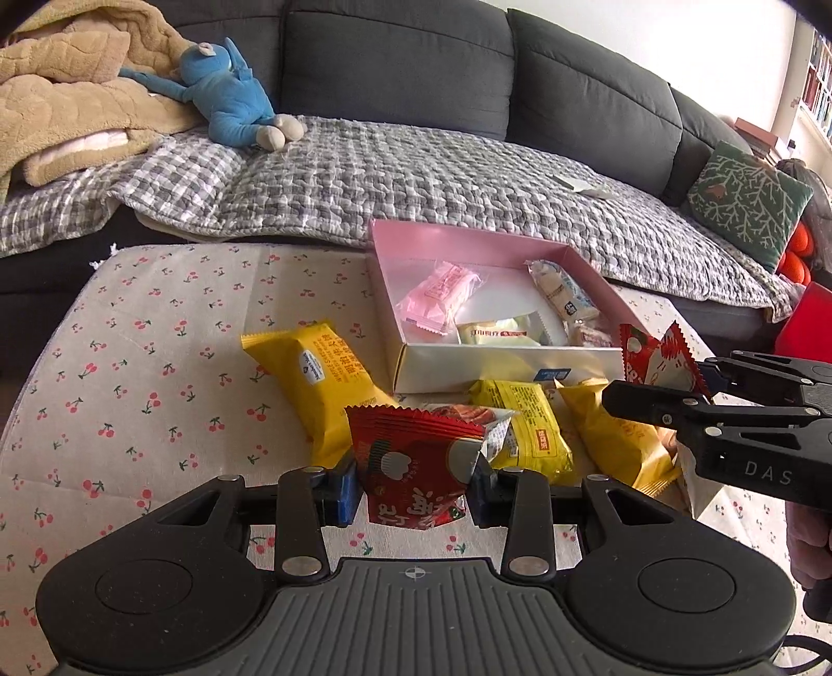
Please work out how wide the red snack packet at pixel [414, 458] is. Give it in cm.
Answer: 3.8 cm
